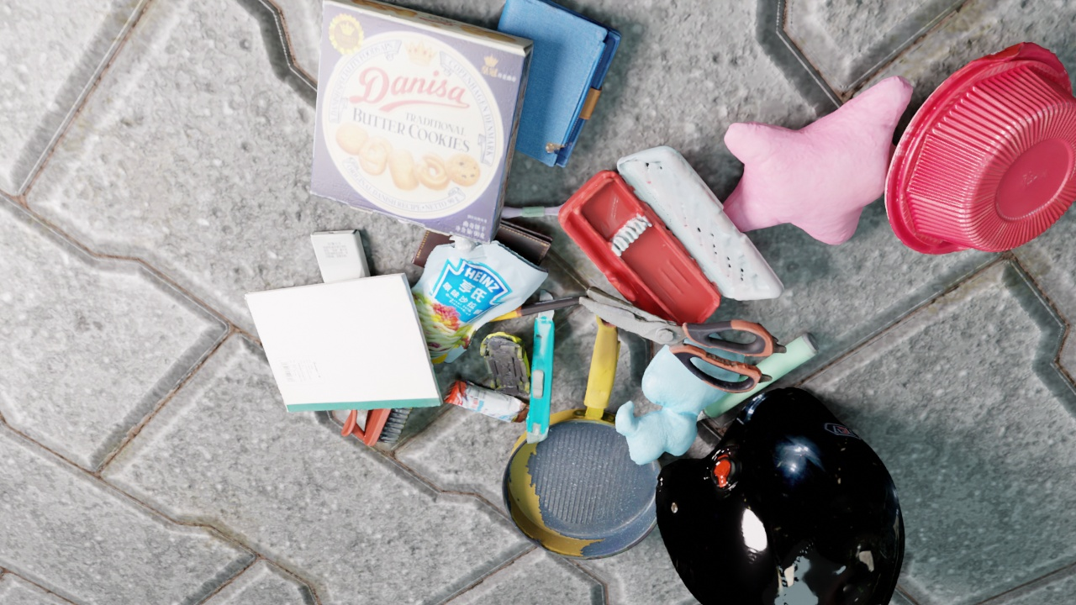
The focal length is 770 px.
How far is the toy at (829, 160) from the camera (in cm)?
71.1
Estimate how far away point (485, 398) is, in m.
0.900
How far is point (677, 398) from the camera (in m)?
0.818
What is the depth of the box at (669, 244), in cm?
75.4
